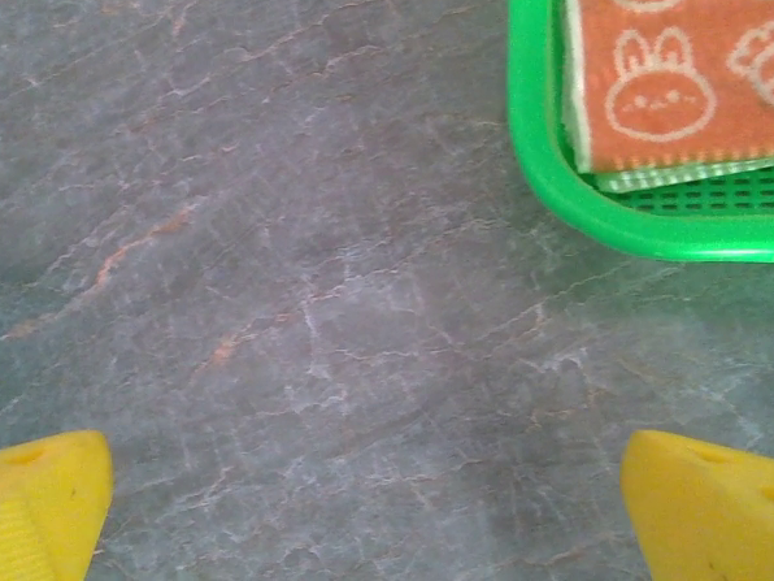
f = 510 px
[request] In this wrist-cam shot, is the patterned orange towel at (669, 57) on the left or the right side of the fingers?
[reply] right
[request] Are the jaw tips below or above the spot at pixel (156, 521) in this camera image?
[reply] above
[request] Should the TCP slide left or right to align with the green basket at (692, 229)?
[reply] right
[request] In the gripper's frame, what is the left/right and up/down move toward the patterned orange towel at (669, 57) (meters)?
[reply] 0.156 m to the right / 0.055 m up
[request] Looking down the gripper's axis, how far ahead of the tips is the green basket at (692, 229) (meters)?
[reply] 0.107 m
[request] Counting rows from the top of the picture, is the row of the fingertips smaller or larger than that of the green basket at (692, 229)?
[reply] larger
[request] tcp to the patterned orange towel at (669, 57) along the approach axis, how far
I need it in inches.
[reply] 8.3 in
